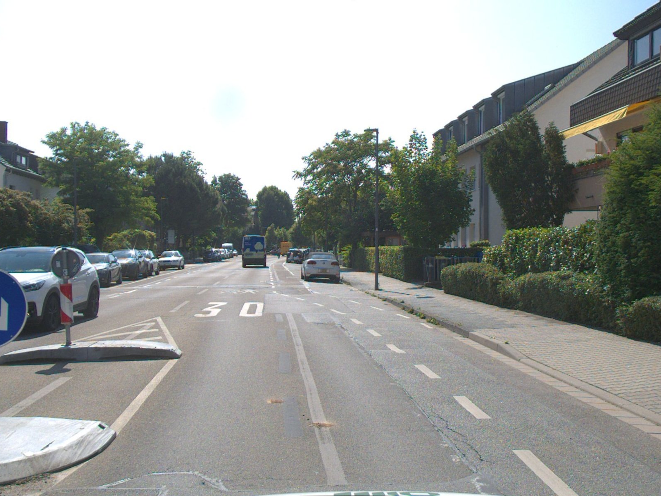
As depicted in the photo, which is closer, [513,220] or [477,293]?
[477,293]

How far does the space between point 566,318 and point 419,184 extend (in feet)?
57.1

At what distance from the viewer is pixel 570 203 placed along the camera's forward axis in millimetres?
22150

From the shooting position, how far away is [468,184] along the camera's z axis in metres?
37.4

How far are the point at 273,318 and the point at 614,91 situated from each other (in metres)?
13.3

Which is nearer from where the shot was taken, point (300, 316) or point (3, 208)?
point (300, 316)

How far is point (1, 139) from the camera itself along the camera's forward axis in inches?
2132

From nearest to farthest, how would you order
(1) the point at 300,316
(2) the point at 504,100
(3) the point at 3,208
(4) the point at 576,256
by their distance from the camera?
(4) the point at 576,256 → (1) the point at 300,316 → (2) the point at 504,100 → (3) the point at 3,208

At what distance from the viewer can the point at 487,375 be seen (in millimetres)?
8761

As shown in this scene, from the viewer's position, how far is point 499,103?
35746 millimetres

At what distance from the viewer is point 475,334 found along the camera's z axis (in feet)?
41.2

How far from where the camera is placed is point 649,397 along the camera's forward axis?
287 inches

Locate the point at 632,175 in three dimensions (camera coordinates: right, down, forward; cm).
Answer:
(538, -124, 1173)

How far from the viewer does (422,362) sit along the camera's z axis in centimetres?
960

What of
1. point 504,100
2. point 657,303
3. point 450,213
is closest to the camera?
point 657,303

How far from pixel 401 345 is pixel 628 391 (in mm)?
4391

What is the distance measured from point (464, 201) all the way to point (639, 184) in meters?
19.3

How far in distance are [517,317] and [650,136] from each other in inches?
192

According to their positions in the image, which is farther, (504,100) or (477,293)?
(504,100)

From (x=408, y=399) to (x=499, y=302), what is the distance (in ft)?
36.0

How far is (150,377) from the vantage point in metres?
8.46

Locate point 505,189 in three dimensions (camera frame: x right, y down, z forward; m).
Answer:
(5.86, -1.85, 22.13)

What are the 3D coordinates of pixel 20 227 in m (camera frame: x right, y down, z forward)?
(-17.35, -1.08, 37.96)
